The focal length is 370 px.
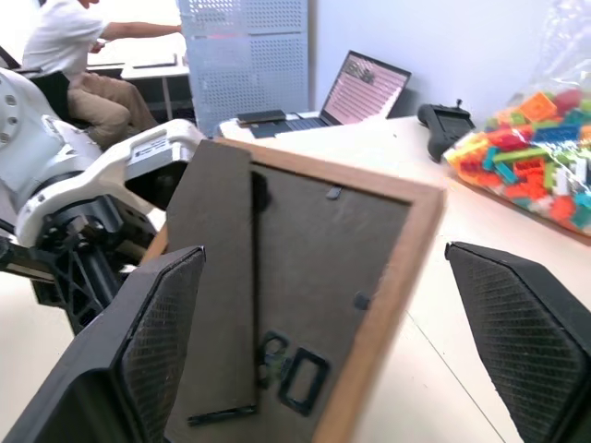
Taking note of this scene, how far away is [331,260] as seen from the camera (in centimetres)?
14.1

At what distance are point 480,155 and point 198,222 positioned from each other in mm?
450

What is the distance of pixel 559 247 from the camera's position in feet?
1.416

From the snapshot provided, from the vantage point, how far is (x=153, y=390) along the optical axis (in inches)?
2.65

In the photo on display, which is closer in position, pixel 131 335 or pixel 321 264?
pixel 131 335

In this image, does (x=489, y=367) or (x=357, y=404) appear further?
(x=357, y=404)

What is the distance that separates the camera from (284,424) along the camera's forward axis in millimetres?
131

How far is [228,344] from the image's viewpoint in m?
0.145

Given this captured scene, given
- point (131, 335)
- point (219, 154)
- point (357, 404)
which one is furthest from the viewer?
point (219, 154)

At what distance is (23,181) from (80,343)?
0.193m

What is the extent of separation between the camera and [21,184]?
0.679 ft

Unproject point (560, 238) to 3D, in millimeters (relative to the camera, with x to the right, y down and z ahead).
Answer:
(333, 21, 444)

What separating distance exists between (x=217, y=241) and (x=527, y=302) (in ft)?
0.385

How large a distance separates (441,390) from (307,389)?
0.594 feet

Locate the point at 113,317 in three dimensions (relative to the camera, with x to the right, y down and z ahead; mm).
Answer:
(-32, 18, 66)

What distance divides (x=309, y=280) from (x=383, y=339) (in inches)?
1.40

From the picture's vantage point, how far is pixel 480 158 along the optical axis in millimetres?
490

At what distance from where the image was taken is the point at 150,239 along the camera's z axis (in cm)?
20.3

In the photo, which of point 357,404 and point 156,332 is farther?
point 357,404

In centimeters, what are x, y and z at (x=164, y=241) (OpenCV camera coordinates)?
(-5.7, 0.9, 16.6)

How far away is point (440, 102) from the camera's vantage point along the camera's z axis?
2.531 feet

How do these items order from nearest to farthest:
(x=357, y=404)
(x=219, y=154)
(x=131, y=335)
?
(x=131, y=335) → (x=357, y=404) → (x=219, y=154)

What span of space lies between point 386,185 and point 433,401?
0.196 m
